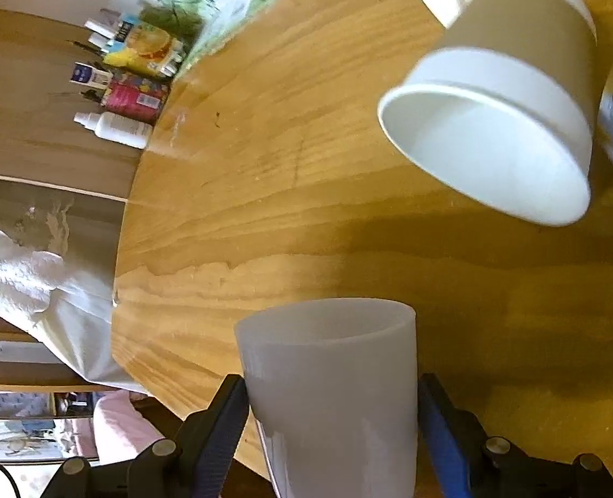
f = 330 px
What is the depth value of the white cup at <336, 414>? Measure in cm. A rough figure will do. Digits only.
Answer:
8
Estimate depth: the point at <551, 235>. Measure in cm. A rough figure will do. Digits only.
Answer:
10
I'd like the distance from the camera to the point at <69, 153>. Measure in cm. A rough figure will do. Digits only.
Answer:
41
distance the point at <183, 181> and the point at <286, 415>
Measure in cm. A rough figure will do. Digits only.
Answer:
30
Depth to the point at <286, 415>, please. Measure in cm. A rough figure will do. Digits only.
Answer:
8
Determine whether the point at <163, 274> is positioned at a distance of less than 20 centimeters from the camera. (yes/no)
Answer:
No.
